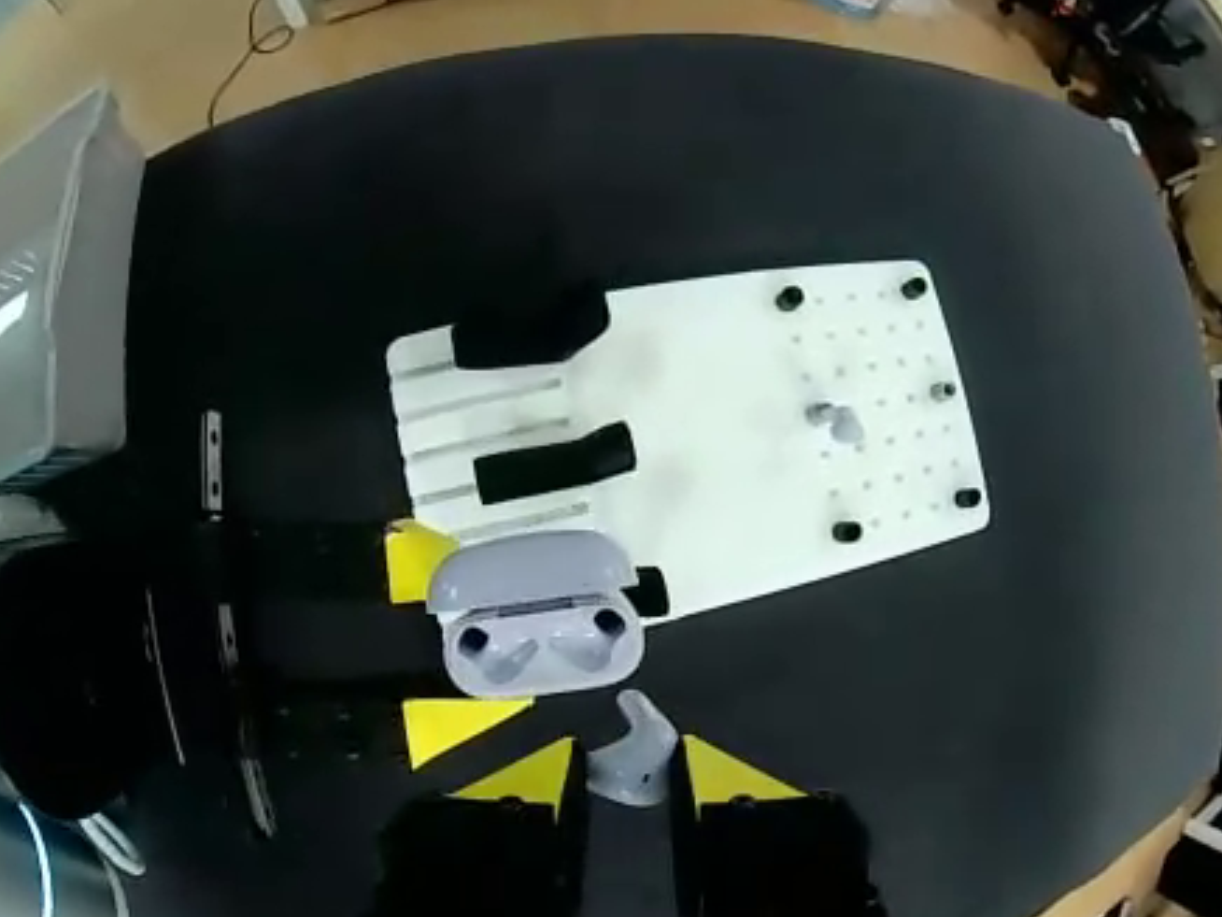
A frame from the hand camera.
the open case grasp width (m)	0.047
